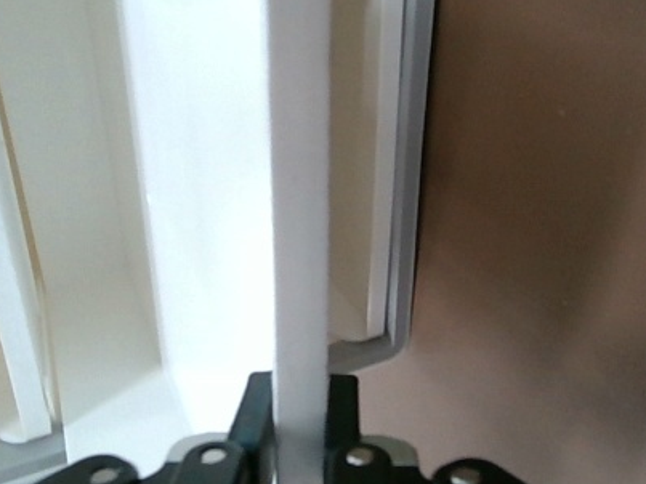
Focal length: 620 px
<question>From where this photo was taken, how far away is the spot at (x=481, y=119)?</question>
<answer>Seen from the camera, the spot at (x=481, y=119) lies at a depth of 0.294 m.</answer>
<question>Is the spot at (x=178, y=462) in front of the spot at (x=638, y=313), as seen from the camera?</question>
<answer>yes</answer>
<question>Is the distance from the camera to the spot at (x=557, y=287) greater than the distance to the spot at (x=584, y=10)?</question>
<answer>yes</answer>
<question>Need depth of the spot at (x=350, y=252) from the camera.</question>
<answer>The camera sees the spot at (x=350, y=252) at a depth of 0.398 m.</answer>
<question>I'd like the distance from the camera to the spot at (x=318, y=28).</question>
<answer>In this image, the depth of the spot at (x=318, y=28) is roughly 0.103 m.</answer>
